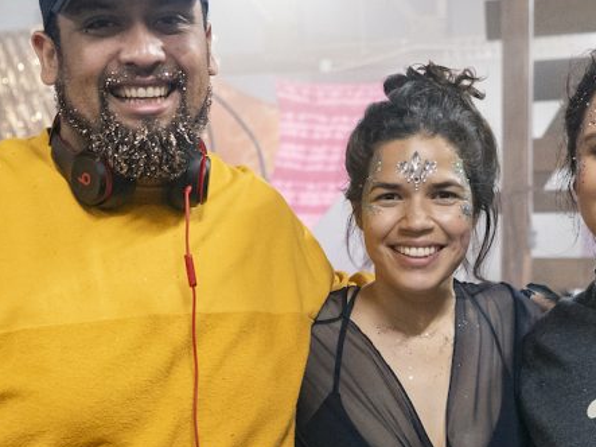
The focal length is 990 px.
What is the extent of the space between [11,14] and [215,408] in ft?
30.5

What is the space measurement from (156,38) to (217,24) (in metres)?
9.29

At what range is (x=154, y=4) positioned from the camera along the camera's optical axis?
1.57 metres

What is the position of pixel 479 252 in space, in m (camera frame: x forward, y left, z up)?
(2.21, -0.41, -0.07)

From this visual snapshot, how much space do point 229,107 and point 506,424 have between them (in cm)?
782

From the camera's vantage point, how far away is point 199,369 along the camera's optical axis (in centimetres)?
152

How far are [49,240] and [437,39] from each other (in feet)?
27.4

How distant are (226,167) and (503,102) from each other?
4.09 meters

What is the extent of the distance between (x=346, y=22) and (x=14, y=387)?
374 inches

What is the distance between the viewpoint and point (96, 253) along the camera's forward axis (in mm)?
1523

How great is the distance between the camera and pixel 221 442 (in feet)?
4.99

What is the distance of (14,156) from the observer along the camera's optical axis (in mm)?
1598

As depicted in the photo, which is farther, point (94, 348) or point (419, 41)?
point (419, 41)

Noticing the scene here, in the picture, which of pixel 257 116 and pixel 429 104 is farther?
pixel 257 116

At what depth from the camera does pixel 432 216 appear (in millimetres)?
1856

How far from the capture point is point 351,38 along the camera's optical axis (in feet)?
32.8

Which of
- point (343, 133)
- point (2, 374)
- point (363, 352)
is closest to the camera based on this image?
point (2, 374)

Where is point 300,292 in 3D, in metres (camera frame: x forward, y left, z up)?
(1.77, -0.01, -0.12)

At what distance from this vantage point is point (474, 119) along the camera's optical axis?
6.54ft

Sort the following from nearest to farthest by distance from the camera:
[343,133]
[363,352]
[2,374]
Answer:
[2,374] < [363,352] < [343,133]

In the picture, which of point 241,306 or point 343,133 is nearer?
point 241,306

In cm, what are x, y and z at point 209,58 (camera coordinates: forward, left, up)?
(167, 15, 27)

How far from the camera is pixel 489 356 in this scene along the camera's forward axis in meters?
1.84
